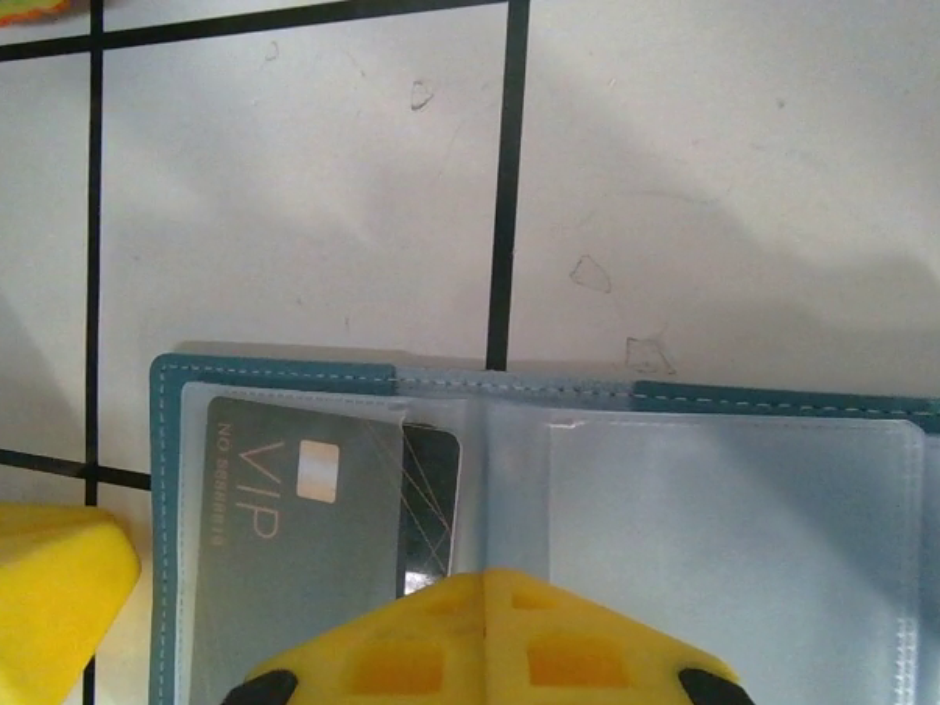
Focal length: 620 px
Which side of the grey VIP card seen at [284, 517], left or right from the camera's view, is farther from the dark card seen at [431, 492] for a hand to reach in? Left.
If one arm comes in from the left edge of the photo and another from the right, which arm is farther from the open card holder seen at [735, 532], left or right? Left.
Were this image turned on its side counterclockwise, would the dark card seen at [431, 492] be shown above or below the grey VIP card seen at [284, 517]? Above.
